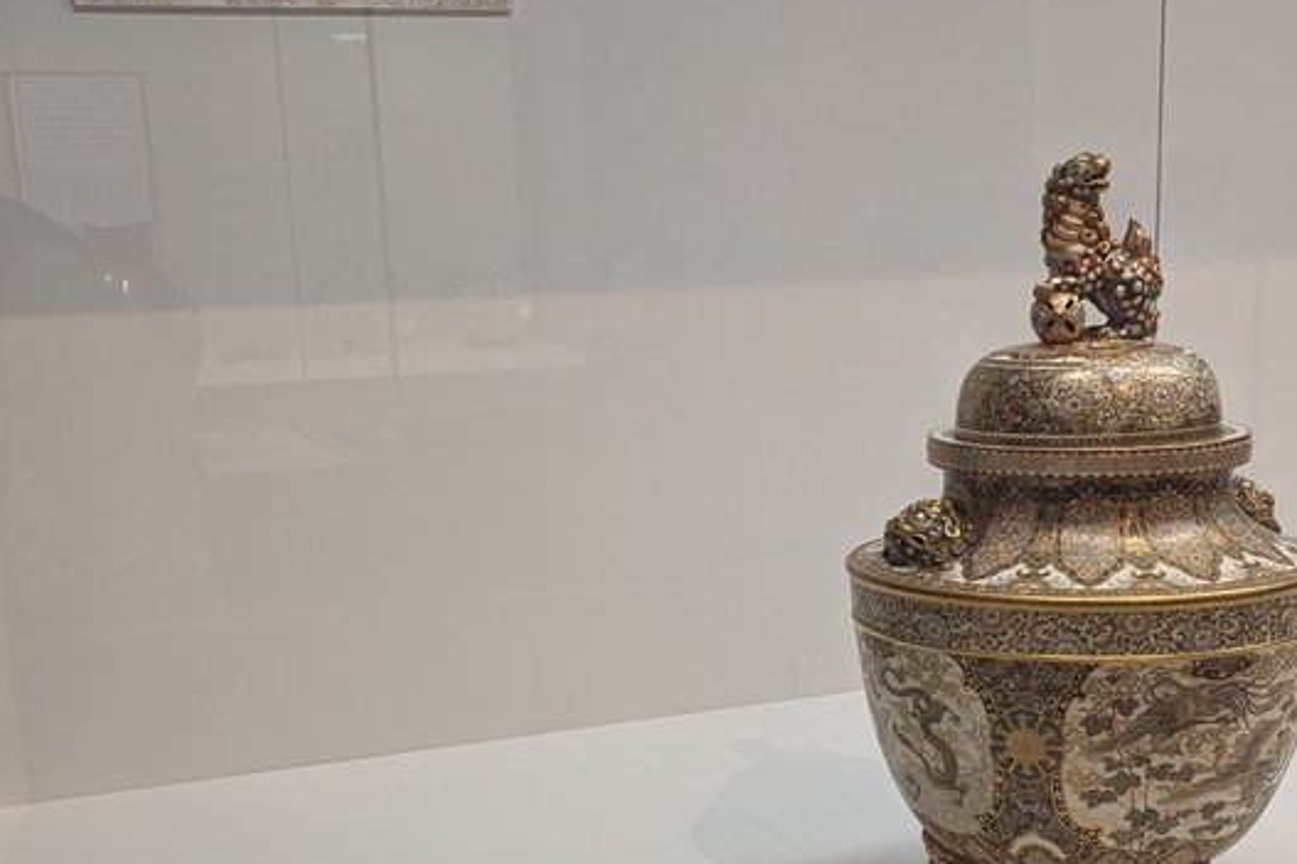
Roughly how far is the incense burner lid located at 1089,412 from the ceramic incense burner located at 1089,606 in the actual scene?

0.11 metres

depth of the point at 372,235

1.91 metres

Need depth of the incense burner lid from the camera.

1.29 metres

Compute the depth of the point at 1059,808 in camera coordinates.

1.30 metres

